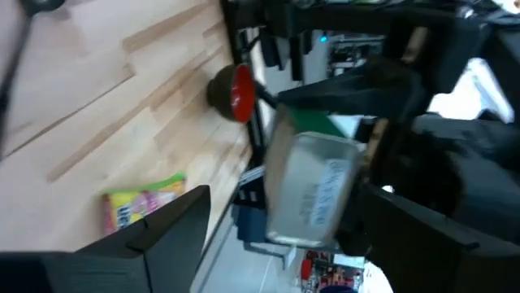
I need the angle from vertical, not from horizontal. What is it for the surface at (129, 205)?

approximately 63 deg

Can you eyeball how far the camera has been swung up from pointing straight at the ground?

approximately 71 deg

